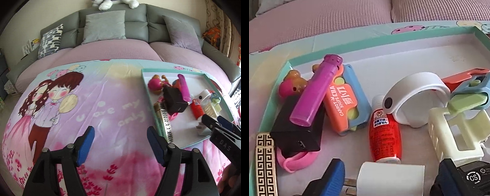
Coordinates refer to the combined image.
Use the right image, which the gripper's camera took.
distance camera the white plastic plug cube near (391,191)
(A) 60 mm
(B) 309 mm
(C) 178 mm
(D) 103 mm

D

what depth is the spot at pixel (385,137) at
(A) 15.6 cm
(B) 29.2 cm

A

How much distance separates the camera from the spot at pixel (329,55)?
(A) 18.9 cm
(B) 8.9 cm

A

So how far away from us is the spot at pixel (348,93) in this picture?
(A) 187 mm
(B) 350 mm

A

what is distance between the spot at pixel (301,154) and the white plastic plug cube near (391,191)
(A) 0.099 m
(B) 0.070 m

A

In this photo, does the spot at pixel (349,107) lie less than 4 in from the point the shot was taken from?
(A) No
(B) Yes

A

